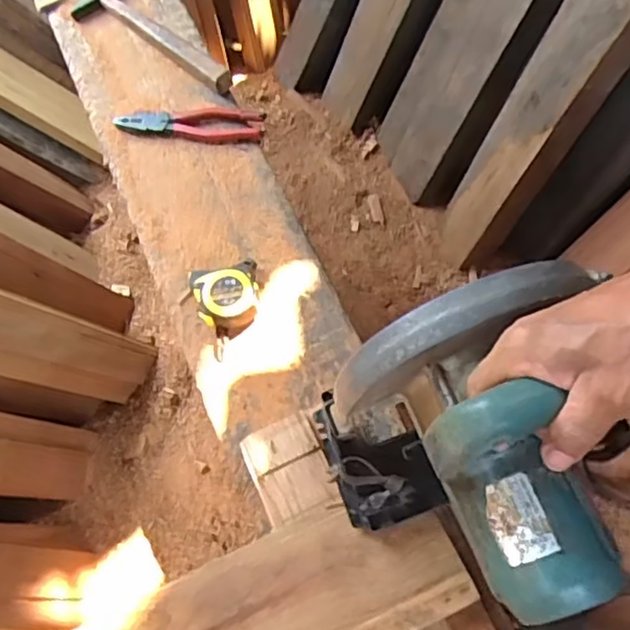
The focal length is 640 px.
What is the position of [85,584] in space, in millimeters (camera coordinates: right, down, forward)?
(-298, 349, 840)

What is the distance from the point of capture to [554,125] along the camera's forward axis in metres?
0.980

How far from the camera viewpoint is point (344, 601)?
54.0 cm

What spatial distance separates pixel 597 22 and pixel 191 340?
69.2 centimetres

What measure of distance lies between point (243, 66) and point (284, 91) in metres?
0.130

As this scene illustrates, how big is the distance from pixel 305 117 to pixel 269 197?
74.2cm

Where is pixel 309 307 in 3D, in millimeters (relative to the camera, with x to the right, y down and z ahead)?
(-6, -9, 698)

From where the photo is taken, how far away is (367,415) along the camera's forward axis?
0.511 meters

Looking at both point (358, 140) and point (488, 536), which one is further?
point (358, 140)

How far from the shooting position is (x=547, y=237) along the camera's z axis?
4.055ft

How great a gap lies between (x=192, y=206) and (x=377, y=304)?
588mm

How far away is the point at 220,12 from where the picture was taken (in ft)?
4.362

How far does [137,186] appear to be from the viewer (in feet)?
2.500

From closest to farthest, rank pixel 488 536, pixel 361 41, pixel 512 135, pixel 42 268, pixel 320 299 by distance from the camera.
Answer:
1. pixel 488 536
2. pixel 320 299
3. pixel 42 268
4. pixel 512 135
5. pixel 361 41

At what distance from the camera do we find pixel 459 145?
1.229 metres

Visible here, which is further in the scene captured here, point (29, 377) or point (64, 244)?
point (64, 244)

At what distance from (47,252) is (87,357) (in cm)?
25.6

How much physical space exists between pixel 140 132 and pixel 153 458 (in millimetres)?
473

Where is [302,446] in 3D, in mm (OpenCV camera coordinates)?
(-12, 121, 594)

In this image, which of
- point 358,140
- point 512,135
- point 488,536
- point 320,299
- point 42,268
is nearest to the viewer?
point 488,536

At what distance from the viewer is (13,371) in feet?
2.733

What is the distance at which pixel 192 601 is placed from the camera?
552 millimetres

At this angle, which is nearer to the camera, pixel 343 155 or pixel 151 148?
pixel 151 148
